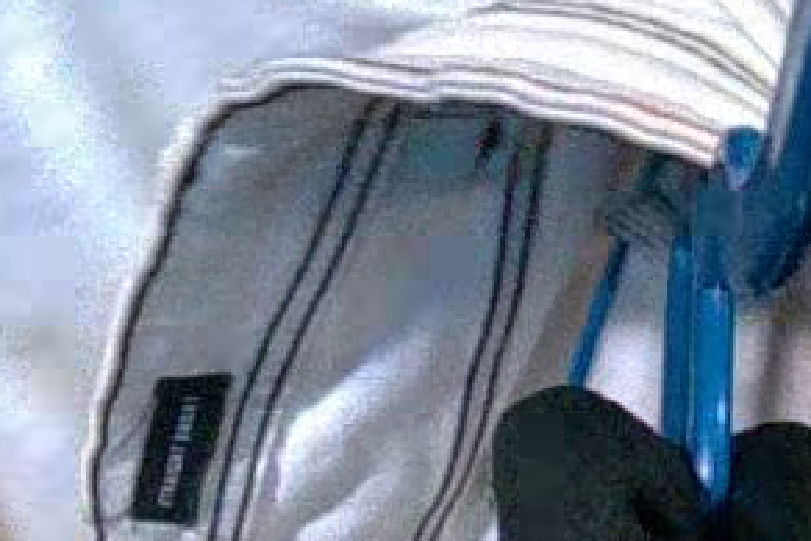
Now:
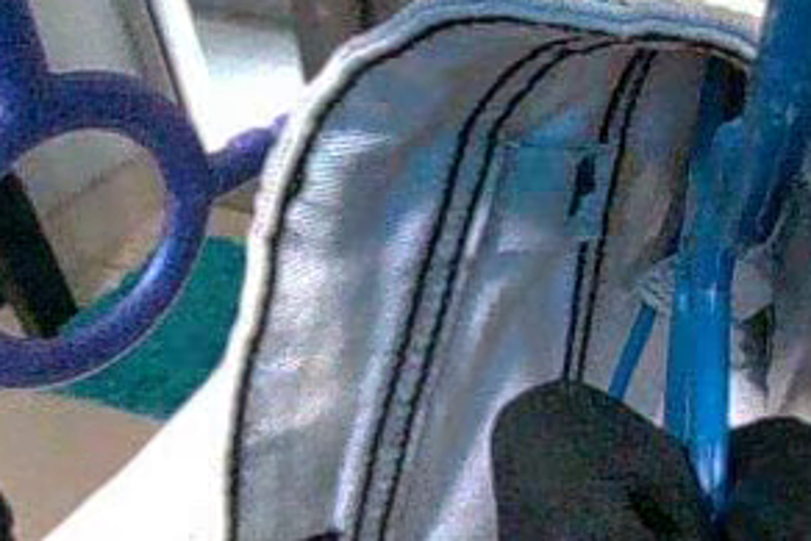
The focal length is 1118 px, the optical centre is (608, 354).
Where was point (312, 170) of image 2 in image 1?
moved
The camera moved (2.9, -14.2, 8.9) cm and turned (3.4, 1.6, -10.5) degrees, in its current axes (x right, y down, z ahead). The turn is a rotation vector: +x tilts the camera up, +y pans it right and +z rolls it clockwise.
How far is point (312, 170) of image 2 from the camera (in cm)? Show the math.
Same point in image 1: it moved, so can't triangulate
Estimated depth ~ 11.6 cm
